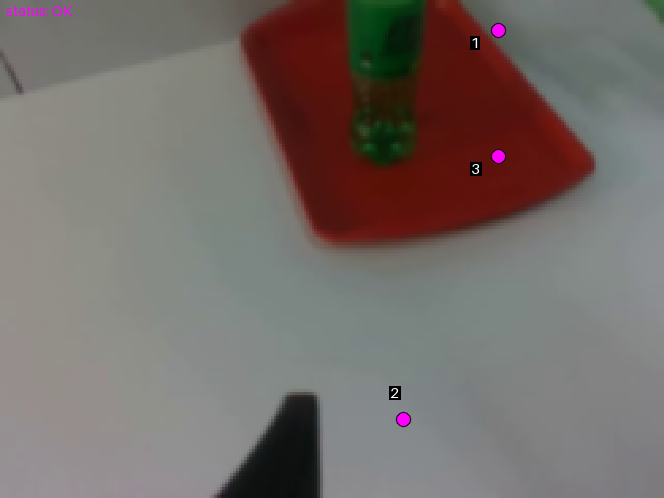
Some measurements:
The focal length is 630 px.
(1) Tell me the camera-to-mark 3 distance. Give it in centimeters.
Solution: Roughly 58.4 centimeters.
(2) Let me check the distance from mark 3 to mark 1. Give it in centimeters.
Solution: The distance is about 22.0 centimeters.
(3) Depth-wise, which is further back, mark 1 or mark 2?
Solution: That would be mark 1.
